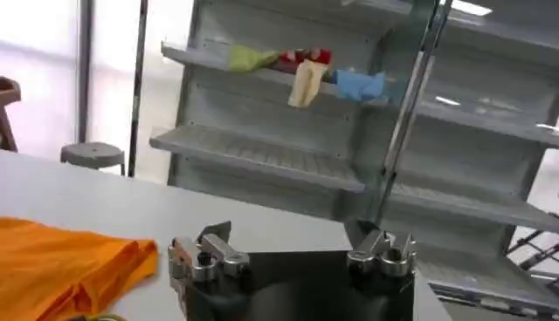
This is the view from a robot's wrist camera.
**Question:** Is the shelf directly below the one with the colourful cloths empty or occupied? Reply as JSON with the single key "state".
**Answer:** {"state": "empty"}

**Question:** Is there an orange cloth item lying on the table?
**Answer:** Yes, an orange cloth item is lying on the left side of the table.

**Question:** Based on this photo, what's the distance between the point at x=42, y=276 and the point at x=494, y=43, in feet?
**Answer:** 5.1

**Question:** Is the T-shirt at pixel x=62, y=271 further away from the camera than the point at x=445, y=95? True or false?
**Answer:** false

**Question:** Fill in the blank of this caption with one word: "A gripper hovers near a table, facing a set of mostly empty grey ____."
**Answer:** Shelves

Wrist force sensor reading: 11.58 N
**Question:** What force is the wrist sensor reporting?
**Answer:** 11.58 N

